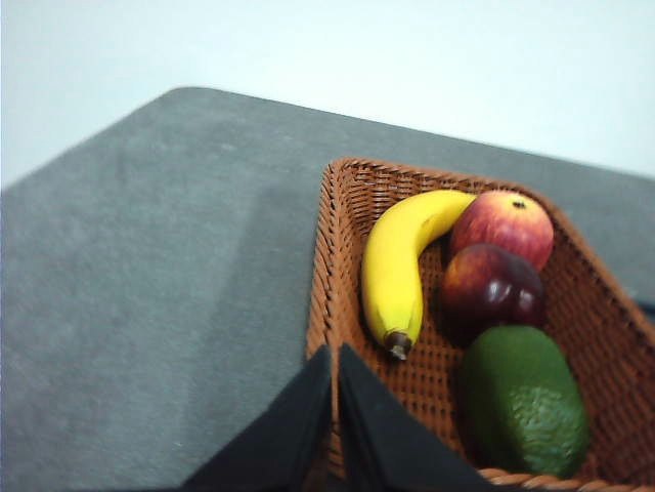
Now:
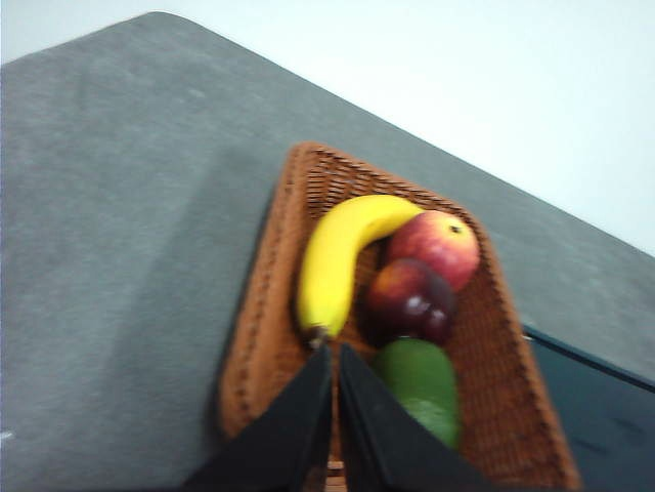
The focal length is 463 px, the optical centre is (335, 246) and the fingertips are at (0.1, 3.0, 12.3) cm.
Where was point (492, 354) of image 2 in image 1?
[598, 330]
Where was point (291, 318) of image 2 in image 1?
[363, 332]
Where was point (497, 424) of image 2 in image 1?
[626, 408]
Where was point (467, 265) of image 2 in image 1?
[542, 241]
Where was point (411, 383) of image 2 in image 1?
[515, 371]
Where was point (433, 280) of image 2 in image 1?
[509, 260]
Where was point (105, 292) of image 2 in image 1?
[173, 342]
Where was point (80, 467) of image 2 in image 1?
out of view
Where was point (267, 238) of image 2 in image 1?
[319, 253]
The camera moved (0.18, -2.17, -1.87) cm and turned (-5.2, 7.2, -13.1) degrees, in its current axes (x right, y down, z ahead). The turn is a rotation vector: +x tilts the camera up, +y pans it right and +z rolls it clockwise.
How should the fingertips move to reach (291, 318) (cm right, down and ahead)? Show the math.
Match in image 1: (363, 332)
Lens distortion: small
Without the rotation = (363, 332) rotated by (5.2, -7.2, 13.1) degrees = (290, 287)
Parallax in y = 287 − 318 = -31 px
Pixels from centre = 287 − 246 = 41 px
Depth = (focal length × move down − pixels from centre × move ahead) / parallax = (463 × (-2.17) − 41 × (-1.87)) / (-31) = (-1004.71 − (-76.67)) / (-31) = -928.04 / (-31) = 29.9 cm
Right of the camera = (x − centre x) × depth / focal length = (291 − 335) × 29.9 / 463 = -2.8 cm
Down from the camera = (y − centre y) × depth / focal length = (318 − 246) × 29.9 / 463 = 4.6 cm
Offset = (right, down, depth) − fingertips = (-2.8, 4.6, 29.9) − (0.1, 3.0, 12.3) = (-2.9, 1.6, 17.6) cm
Would closing now pinch that exact spot? no
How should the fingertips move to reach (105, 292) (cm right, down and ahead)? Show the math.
Match in image 1: (173, 342)
Lens distortion: small
Without the rotation = (173, 342) rotated by (5.2, -7.2, 13.1) degrees = (93, 256)
Parallax in y = 256 − 292 = -36 px
Pixels from centre = 256 − 246 = 10 px
Depth = (focal length × move down − pixels from centre × move ahead) / parallax = (463 × (-2.17) − 10 × (-1.87)) / (-36) = (-1004.71 − (-18.7)) / (-36) = -986.01 / (-36) = 27.4 cm
Right of the camera ≈ -13.4 cm
Down from the camera ≈ 2.7 cm
Offset = (right, down, depth) − fingertips = (-13.4, 2.7, 27.4) − (0.1, 3.0, 12.3) = (-13.5, -0.3, 15.1) cm
Would closing now pinch that exact spot? no
